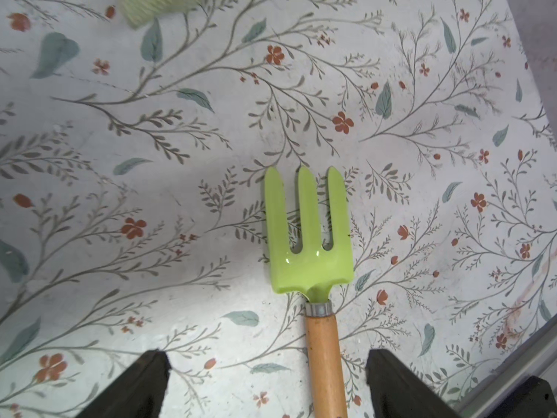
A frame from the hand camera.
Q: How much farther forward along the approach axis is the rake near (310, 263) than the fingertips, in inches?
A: Approximately 3.6 inches
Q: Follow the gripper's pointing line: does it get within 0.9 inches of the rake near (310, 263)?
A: No
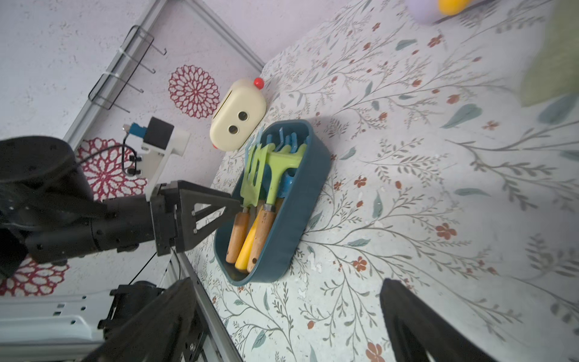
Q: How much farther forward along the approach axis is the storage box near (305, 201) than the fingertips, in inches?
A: Approximately 7.1 inches
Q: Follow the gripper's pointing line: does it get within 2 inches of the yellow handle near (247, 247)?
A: No
